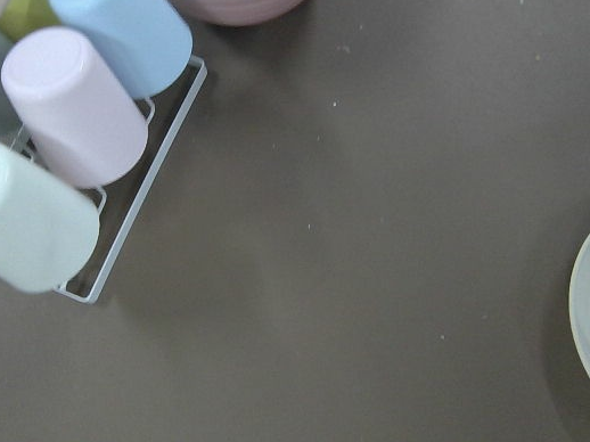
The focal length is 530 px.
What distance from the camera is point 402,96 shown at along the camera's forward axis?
0.447 metres

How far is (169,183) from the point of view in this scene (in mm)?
439

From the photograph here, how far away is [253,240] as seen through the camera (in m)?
0.424

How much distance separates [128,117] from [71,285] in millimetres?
160

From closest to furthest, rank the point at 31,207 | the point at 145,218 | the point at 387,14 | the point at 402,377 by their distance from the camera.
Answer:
1. the point at 31,207
2. the point at 402,377
3. the point at 145,218
4. the point at 387,14

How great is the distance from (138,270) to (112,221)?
0.156ft

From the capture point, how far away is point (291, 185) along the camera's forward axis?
0.433 m

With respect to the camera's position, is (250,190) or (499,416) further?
(250,190)

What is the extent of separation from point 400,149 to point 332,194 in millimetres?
68

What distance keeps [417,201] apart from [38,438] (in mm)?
342

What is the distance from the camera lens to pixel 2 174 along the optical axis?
27.4 cm

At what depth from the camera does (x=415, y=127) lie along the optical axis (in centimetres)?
44.0

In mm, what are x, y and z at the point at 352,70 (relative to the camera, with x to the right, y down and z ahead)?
(49, -130, 455)

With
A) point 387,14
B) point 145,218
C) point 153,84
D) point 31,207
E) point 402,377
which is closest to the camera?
point 31,207

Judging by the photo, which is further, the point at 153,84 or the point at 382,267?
the point at 382,267

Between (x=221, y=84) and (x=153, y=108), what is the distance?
0.062 metres

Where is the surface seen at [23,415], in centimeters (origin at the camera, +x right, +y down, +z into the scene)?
(-20.7, 14.8, 40.0)

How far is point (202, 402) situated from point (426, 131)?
0.278m

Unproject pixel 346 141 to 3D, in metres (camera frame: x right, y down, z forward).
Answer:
(0.043, -0.066, 0.440)

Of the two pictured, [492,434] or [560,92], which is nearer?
[492,434]

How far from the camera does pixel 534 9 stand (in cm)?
46.0

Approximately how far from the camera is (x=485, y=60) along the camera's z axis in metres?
0.451

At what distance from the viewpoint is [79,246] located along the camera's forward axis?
1.050ft
